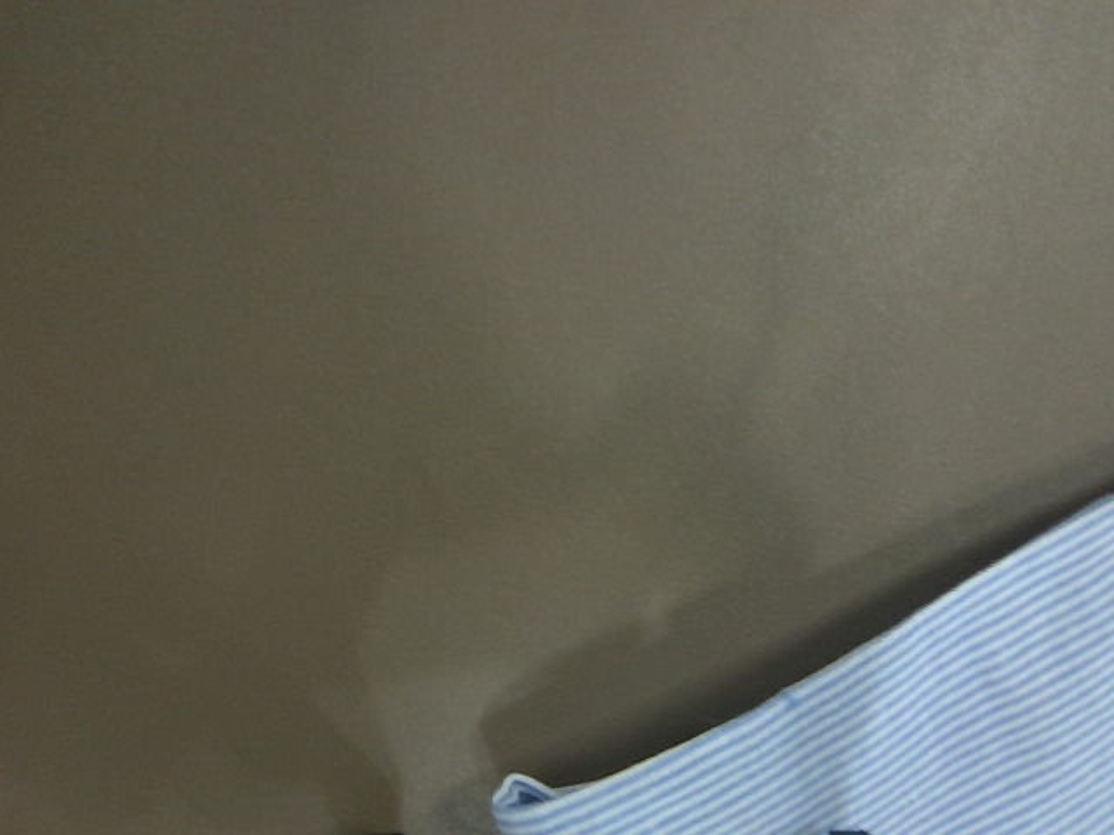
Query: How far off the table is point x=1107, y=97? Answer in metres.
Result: 0.00 metres
